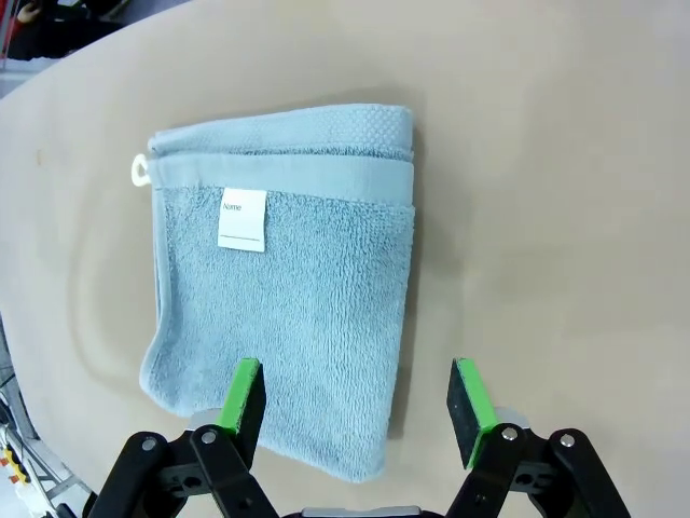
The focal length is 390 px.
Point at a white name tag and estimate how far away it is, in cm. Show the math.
Position in the image: (243, 207)
Endpoints: (240, 249), (245, 190)
Apparent size = sqrt((245 - 240)^2 + (249 - 190)^2) = 59 px
Actual size ≈ 3.2 cm
Depth = focal length * actual size / apparent size = 390 * 3.2 / 59 = 21.2 cm
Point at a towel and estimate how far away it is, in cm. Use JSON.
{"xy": [313, 304], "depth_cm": 18.9}
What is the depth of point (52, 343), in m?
0.38
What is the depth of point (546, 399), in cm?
17.3
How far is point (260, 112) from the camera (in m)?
0.20
